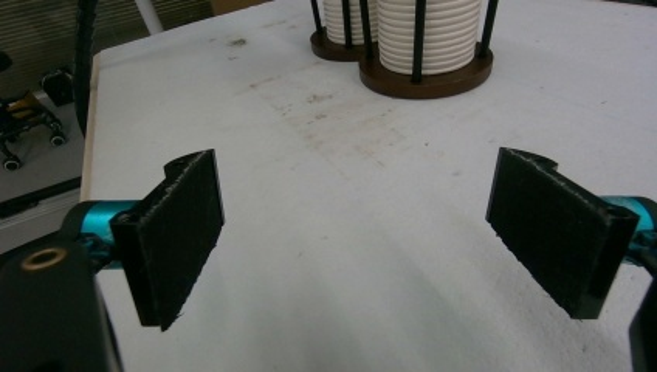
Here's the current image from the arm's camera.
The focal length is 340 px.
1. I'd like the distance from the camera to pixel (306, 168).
~20.6 cm
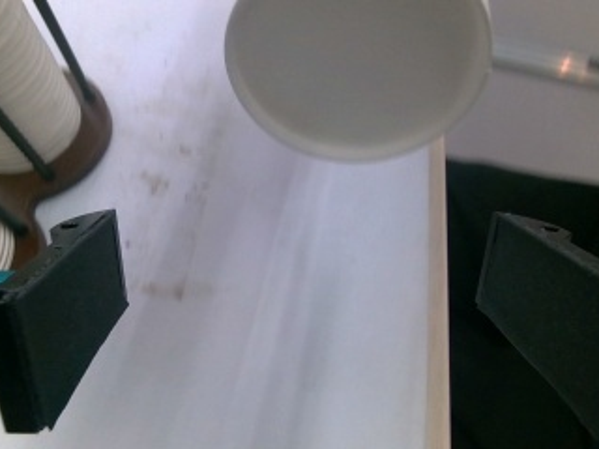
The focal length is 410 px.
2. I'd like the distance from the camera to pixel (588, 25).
~140.6 cm
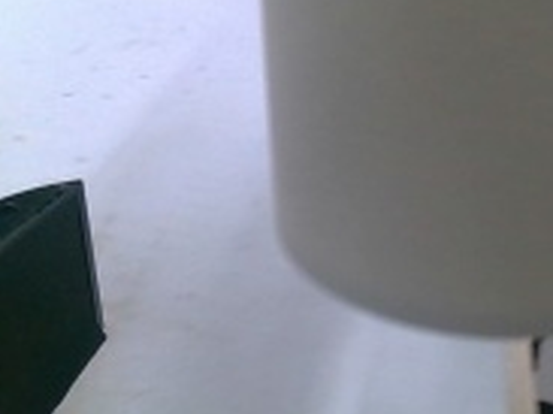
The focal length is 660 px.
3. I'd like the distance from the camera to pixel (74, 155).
~31.2 cm
